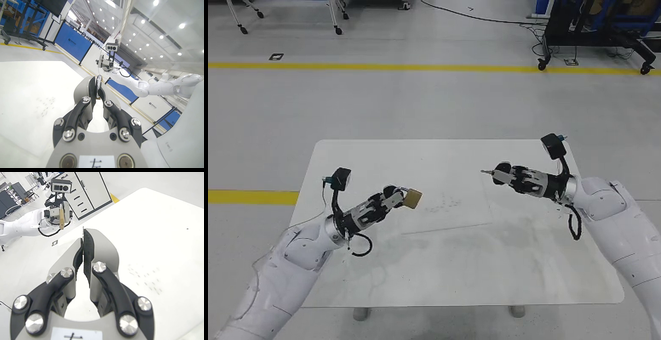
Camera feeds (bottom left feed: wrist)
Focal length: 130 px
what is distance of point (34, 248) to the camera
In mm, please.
Depth: 2652 mm.
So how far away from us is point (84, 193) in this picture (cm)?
Somewhere near 218.6 cm.
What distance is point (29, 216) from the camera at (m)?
0.478 m from the camera.
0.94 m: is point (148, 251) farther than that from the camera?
No.
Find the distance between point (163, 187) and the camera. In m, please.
Close to 2.076 m.
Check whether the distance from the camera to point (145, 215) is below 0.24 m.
No.
